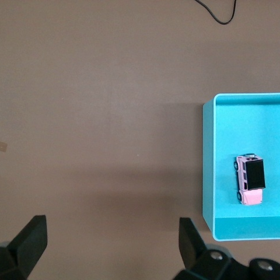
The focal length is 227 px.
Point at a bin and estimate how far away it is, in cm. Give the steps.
Location: (207, 163)
Edges: (258, 93), (258, 239)
Size in the image = 239 − 93 = 146 px
Real size ≈ 31.4 cm
Depth = focal length × real size / size in the image = 227 × 31.4 / 146 = 48.8 cm
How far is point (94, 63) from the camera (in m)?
0.557
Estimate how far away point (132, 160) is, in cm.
57.4
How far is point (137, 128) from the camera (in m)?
0.568
